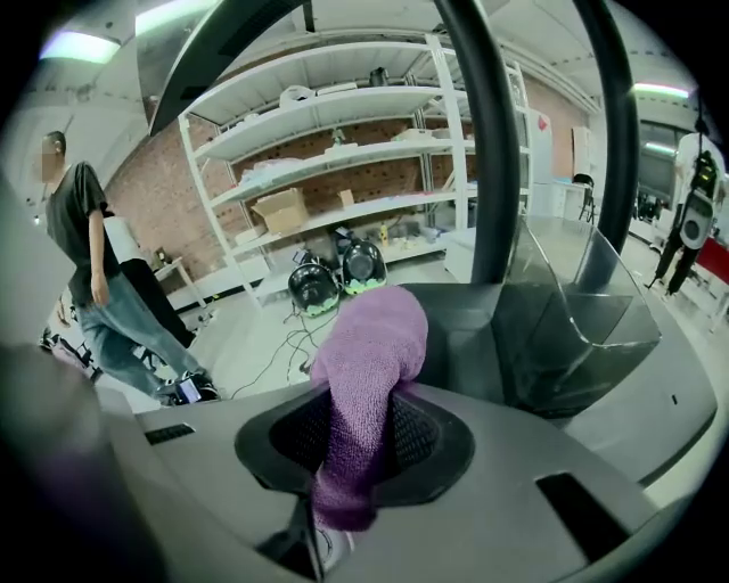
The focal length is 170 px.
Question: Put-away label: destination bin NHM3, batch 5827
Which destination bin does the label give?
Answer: The label gives the destination bin as NHM3.

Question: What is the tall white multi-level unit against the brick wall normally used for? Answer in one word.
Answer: Storage

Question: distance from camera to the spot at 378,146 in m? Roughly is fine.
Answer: Approximately 0.97 meters

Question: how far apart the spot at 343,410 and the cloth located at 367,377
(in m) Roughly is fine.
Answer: Approximately 0.02 meters

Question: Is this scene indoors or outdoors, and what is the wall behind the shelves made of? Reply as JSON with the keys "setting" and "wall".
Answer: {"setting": "indoors", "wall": "brick"}

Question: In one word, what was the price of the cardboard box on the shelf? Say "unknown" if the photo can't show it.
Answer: Unknown

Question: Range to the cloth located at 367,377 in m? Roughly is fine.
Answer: Approximately 0.08 meters

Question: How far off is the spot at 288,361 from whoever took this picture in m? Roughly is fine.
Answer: Approximately 0.95 meters

